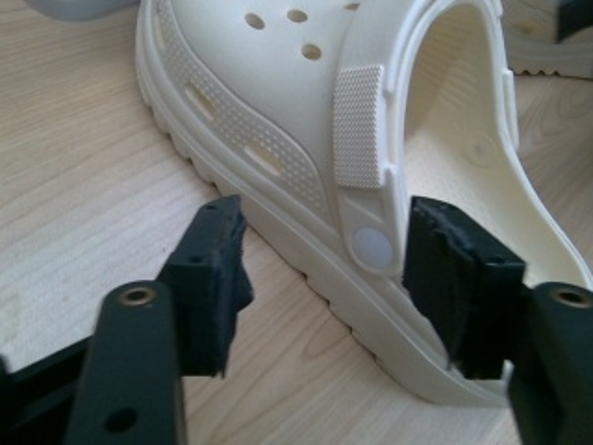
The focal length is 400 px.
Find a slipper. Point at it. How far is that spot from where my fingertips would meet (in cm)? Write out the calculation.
Where the fingertips would meet: at (321, 229), depth ≈ 11.2 cm
Slipper: at (332, 104), depth ≈ 13.4 cm
Ahead = object depth - fingertip depth = 13.4 - 11.2 = 2.2 cm
Right of the fingertips ≈ 0.6 cm
Down from the fingertips ≈ -4.1 cm
Straight-line distance = √(ahead² + right² + down²) = √(2.2² + 0.6² + (-4.1)²) = 4.7 cm
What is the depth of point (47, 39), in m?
0.193
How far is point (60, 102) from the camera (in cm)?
18.3
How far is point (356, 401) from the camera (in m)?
0.172
